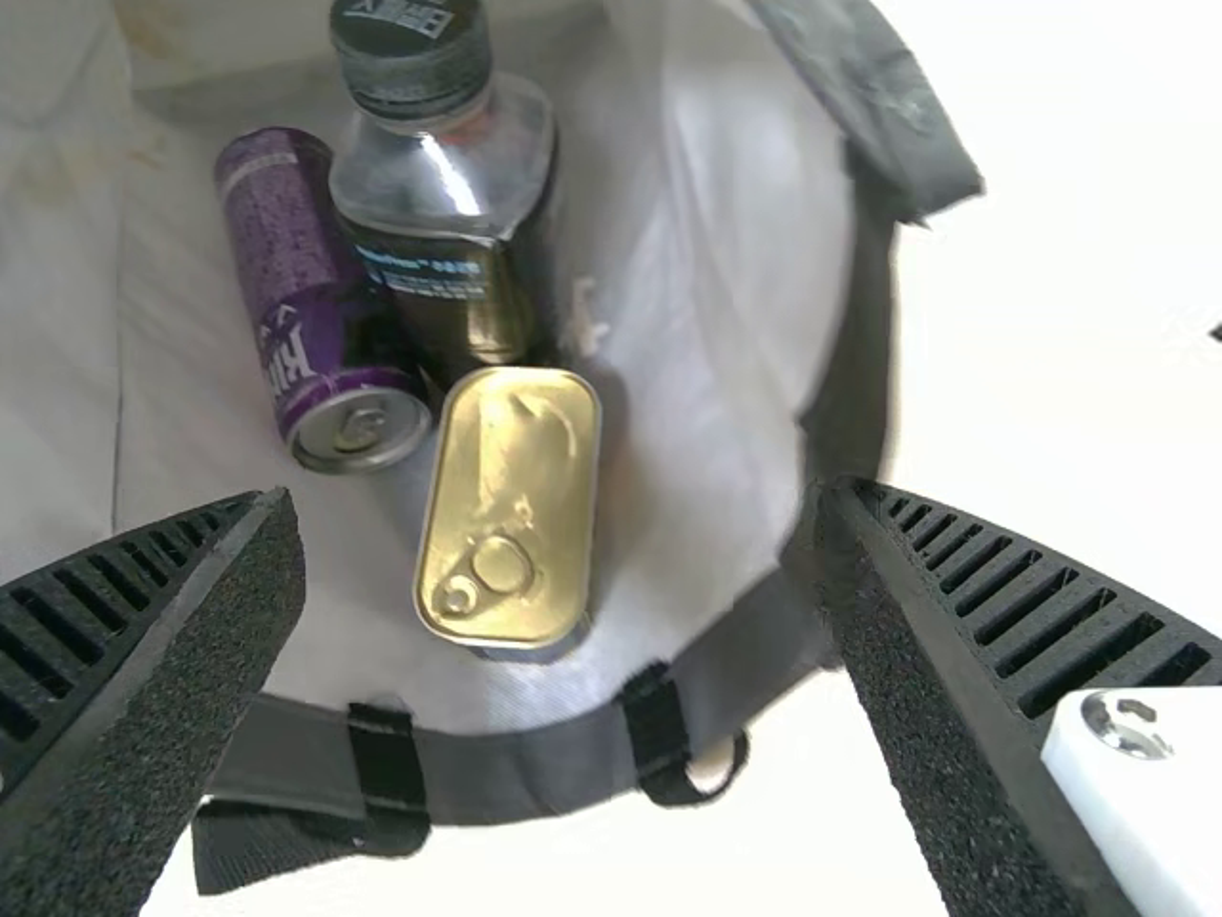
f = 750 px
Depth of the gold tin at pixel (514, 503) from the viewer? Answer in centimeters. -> 24.8
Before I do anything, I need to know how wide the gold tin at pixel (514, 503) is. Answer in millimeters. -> 55
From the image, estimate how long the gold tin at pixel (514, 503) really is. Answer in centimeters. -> 9.6
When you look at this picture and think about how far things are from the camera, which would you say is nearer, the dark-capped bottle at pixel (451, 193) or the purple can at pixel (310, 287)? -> dark-capped bottle
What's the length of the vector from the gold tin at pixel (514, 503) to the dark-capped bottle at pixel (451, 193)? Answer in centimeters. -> 9.9
